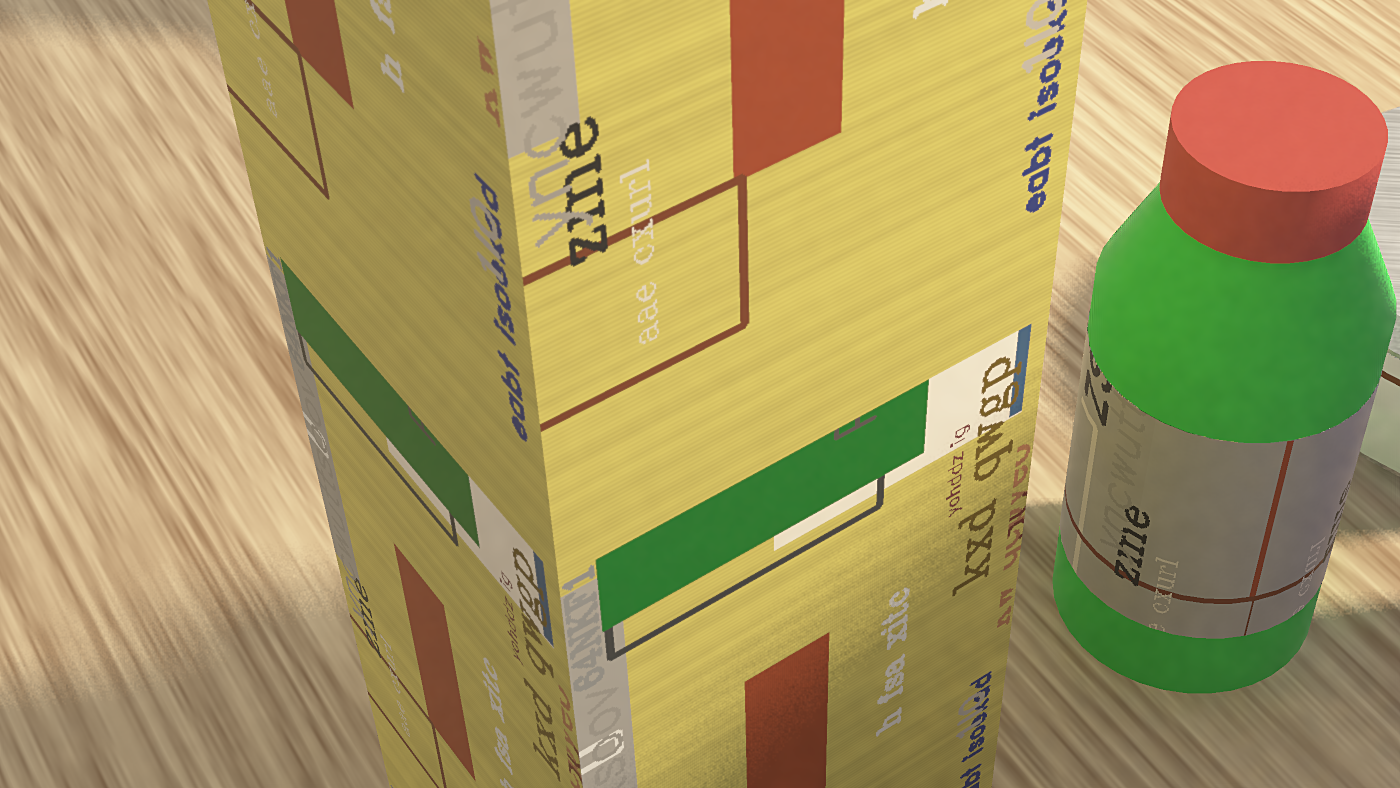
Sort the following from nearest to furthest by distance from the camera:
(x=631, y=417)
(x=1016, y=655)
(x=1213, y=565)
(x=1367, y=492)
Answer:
1. (x=631, y=417)
2. (x=1213, y=565)
3. (x=1016, y=655)
4. (x=1367, y=492)

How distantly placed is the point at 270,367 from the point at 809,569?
7.93 inches

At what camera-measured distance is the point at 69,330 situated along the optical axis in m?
0.425

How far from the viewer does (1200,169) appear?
0.956 feet

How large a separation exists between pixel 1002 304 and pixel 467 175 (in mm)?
73

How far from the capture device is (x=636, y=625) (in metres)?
0.227

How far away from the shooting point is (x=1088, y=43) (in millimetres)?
484

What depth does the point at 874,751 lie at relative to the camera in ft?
0.912

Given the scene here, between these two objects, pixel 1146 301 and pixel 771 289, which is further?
pixel 1146 301

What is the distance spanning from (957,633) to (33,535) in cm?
19.3

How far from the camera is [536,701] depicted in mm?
241

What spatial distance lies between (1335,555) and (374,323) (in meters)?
0.210

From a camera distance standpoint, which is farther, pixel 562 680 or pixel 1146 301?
pixel 1146 301

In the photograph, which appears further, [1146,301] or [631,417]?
[1146,301]

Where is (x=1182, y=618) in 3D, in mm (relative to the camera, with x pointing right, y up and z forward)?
(78, -36, 340)

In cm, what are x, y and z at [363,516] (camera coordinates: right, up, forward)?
(-4.4, -1.6, 27.2)

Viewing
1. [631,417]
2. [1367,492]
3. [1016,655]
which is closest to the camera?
[631,417]

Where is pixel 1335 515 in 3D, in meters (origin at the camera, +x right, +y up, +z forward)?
(0.101, -0.019, 0.334)

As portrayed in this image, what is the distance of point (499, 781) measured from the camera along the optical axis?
27.3cm

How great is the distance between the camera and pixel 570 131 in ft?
0.584

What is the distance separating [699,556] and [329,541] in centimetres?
17.0

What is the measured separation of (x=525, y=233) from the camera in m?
0.182

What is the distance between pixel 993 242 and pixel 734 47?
0.171 ft
